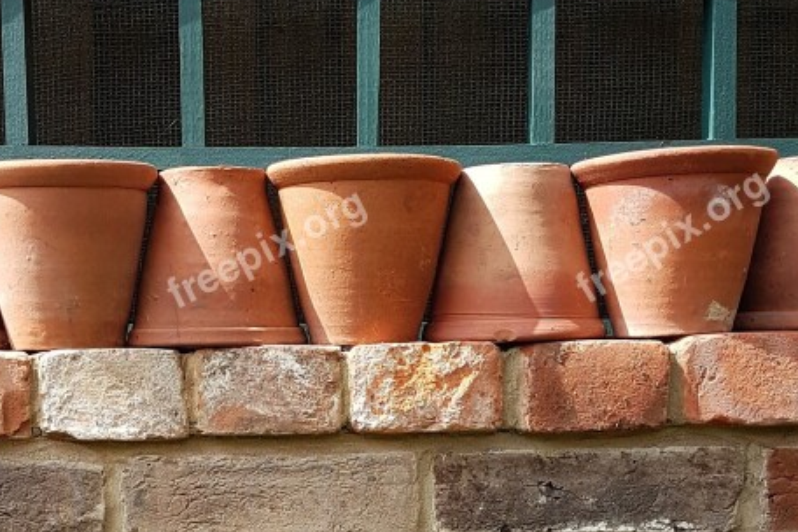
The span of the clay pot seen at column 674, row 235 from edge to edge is 137 mm.
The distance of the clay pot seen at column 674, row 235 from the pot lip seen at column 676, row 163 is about 49 mm.
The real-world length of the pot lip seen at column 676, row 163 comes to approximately 141 mm.
